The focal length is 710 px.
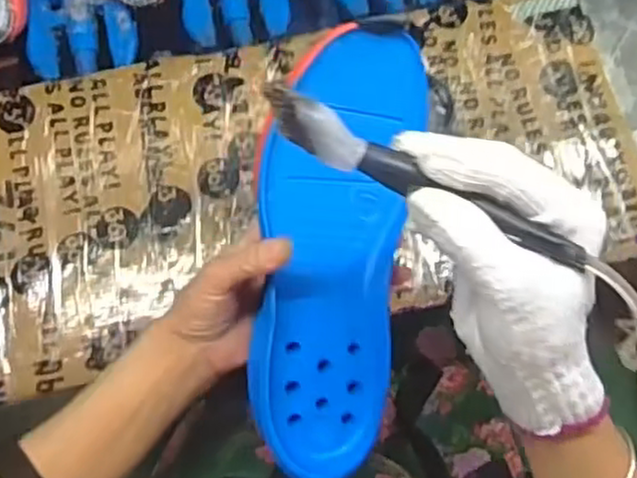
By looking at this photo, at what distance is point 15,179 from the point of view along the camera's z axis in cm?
56.9

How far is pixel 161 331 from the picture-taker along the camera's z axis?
44.5 centimetres

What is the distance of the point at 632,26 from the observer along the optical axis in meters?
0.589

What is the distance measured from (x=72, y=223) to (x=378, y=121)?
0.879ft

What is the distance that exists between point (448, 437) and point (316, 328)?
0.947 feet

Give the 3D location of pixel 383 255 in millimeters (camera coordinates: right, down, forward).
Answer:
(41, 10, 443)

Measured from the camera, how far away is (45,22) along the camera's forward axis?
0.638 m

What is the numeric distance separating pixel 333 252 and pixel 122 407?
16.1 centimetres

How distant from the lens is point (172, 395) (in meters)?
0.451

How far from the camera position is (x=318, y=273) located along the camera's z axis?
0.443 meters

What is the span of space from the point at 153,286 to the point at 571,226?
337 mm

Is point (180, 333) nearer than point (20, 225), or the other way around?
point (180, 333)

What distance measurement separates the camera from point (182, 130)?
1.881 ft

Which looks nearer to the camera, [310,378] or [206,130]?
[310,378]

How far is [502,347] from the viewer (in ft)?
1.123

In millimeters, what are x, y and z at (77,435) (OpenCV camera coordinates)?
(-146, 119, 440)

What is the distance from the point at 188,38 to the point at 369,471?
39.6 centimetres

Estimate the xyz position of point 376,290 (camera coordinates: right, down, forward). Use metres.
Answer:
(0.036, 0.032, 0.447)

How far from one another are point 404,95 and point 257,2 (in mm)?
259

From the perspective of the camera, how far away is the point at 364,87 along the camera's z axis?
43.4cm

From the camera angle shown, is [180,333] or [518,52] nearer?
[180,333]
